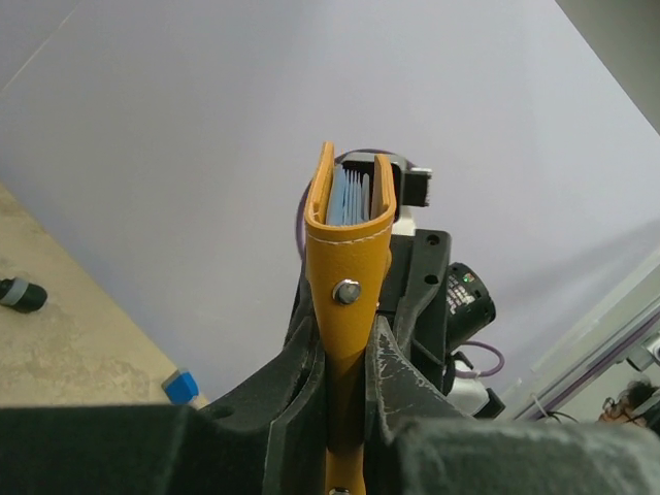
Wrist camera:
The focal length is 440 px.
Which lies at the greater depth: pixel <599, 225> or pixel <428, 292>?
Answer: Pixel <599, 225>
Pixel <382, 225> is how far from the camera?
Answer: About 10.0 centimeters
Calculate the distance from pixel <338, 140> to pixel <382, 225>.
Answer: About 70.0 centimeters
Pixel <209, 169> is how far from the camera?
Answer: About 79.1 centimeters
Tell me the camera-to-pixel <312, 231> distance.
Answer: About 9.9 centimeters
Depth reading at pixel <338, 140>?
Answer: About 77.6 centimeters
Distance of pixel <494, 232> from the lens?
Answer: About 76.8 centimeters
